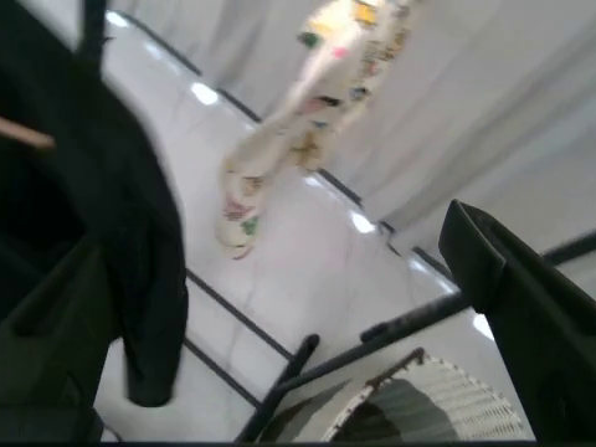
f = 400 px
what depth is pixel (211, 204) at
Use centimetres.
131.0 cm
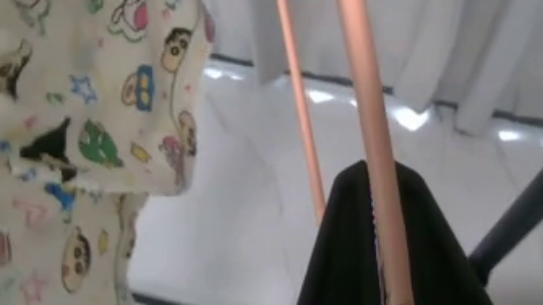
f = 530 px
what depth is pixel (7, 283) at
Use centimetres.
42.1 cm
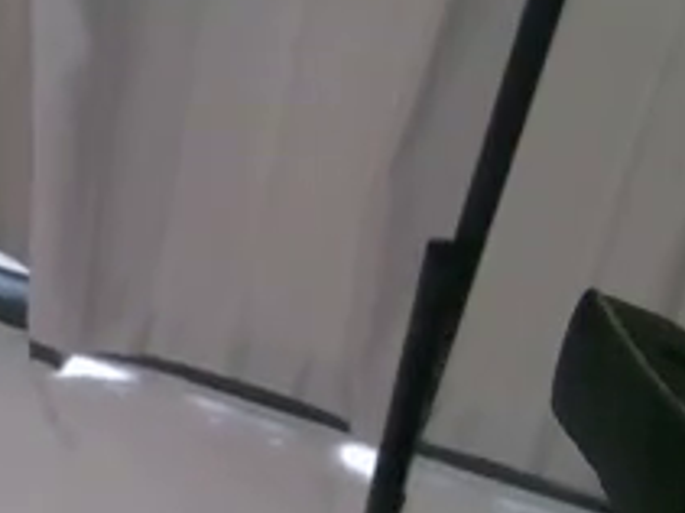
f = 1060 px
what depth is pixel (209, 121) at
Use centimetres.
163.2 cm
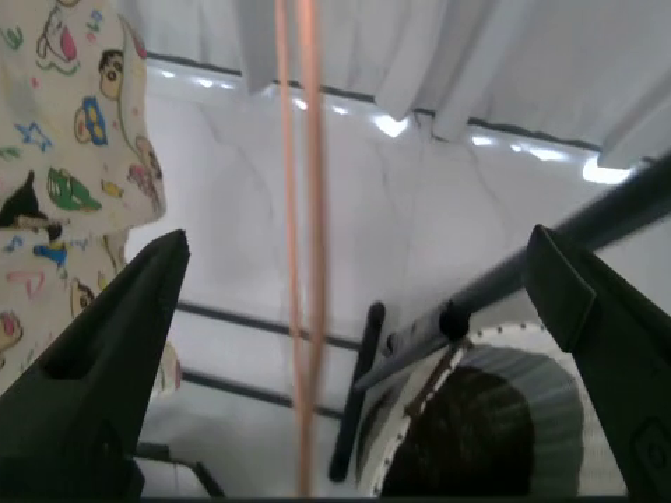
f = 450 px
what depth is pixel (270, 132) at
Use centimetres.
126.5 cm
